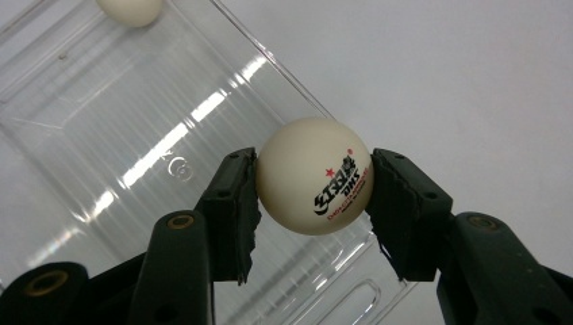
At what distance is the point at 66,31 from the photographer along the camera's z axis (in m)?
0.21

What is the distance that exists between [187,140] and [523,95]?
24.9 centimetres

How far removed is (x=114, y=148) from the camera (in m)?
0.20

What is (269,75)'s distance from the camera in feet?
0.69

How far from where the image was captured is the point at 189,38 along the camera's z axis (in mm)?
212

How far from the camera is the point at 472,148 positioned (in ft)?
0.70

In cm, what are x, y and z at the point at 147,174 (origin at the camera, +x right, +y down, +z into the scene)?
(-9.7, 0.8, 20.5)

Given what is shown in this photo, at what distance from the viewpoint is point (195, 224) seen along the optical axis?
7.0 centimetres

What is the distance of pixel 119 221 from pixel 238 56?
0.14 m

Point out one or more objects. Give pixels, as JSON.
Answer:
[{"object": "clear plastic tray", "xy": [115, 129]}, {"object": "white ping-pong ball", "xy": [314, 175]}]

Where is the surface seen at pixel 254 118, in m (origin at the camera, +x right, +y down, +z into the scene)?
(-0.023, -0.031, 0.209)

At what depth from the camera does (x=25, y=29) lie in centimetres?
20.9

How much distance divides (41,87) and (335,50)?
0.696ft

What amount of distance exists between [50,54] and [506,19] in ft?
1.10

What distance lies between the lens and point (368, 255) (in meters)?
0.21
